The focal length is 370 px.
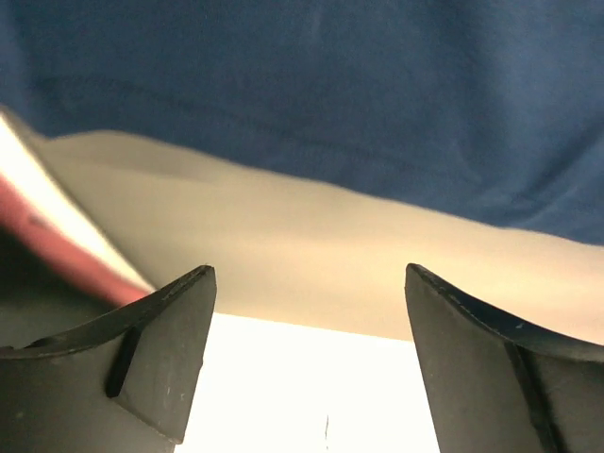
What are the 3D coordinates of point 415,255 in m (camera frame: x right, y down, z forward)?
(0.068, 0.018, 0.230)

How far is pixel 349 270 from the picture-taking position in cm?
25.3

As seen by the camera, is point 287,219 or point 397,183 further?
point 287,219

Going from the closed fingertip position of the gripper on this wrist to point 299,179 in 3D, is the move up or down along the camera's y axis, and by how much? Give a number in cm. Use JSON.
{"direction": "up", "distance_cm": 4.2}

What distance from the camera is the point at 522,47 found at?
0.113 meters

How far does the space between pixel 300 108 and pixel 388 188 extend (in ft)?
0.195

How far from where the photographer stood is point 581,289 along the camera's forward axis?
0.253 meters

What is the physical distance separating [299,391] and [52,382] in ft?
1.246

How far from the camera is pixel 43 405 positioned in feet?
0.188

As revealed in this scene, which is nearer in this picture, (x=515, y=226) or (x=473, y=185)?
(x=473, y=185)

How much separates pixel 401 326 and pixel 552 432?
0.946ft

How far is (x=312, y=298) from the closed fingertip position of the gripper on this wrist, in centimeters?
15.5

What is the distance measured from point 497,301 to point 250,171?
219 millimetres

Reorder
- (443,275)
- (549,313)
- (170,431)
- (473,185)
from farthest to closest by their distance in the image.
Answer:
(549,313), (443,275), (473,185), (170,431)

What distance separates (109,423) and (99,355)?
1.6 cm

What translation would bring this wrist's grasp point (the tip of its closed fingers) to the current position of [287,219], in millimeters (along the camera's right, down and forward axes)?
(-12, -23, 58)

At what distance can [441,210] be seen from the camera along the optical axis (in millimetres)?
186

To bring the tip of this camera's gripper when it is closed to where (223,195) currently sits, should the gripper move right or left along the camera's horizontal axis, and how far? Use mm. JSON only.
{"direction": "left", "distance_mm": 45}

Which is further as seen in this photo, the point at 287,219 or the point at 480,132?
the point at 287,219

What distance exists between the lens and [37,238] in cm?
18.0

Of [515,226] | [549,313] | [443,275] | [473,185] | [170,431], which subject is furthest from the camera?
[549,313]

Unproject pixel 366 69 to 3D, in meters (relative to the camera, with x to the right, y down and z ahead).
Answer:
(0.020, -0.053, 0.123)

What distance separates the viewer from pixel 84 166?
0.180m

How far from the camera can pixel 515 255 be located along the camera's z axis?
22.2cm

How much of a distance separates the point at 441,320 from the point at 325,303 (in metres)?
0.202

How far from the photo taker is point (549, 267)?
23.1 centimetres

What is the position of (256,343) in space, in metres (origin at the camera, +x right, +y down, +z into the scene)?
(-0.057, 0.131, 0.411)
